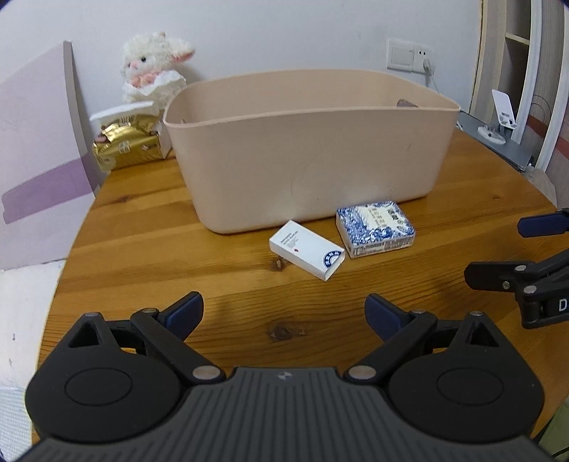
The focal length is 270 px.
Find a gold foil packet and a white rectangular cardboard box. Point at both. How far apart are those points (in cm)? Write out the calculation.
Gold foil packet: pixel (129, 141), depth ~ 36.6 cm
White rectangular cardboard box: pixel (293, 242), depth ~ 22.8 cm
Gap in the image plane ~ 30.8 cm
Depth gap = 36.6 - 22.8 = 13.8 cm
Distance = sqrt(gap in the image plane**2 + depth gap**2) = sqrt(30.8**2 + 13.8**2) = 33.8 cm
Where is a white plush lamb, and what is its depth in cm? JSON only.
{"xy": [151, 57], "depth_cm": 37.2}
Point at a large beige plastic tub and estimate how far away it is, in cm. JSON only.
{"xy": [269, 148], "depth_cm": 18.8}
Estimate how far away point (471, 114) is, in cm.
72.4
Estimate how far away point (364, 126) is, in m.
0.189
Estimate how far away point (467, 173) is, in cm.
34.2
